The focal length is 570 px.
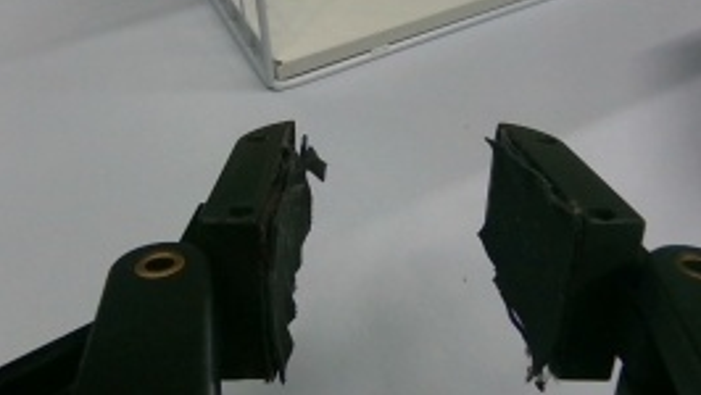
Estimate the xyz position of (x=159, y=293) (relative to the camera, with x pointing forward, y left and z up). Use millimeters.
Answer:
(68, 23, -11)

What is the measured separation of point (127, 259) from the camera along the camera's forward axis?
74 mm

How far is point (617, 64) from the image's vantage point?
0.887 ft

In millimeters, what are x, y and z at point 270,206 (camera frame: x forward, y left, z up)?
(82, 12, -1)

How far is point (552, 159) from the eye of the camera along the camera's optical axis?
3.61 inches

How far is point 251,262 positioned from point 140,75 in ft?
0.72

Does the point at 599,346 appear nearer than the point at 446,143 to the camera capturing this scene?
Yes

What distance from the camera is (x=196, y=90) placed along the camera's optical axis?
0.26m

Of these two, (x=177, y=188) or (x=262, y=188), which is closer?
(x=262, y=188)

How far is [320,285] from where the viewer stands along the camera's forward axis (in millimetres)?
201

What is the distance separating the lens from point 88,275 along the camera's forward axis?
20.4 centimetres

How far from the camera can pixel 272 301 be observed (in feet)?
0.27

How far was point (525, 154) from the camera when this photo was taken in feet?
0.31

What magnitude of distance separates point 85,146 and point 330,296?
5.00 inches

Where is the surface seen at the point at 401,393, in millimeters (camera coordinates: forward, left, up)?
(179, -16, -59)

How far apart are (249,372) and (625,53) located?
0.852 ft

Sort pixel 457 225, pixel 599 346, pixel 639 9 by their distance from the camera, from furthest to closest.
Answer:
pixel 639 9, pixel 457 225, pixel 599 346

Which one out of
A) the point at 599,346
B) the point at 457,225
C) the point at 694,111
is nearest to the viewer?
the point at 599,346

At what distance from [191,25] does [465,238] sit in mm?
181

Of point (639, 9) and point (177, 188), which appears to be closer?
point (177, 188)

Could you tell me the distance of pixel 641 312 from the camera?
7.4cm

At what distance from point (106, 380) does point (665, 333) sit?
0.06 metres
